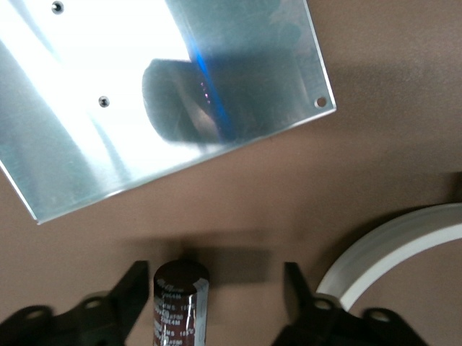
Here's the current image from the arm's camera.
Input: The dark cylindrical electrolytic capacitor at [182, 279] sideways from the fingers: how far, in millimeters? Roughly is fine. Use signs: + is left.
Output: 17
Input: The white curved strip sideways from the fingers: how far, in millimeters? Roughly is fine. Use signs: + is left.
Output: -101
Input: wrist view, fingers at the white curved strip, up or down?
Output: up
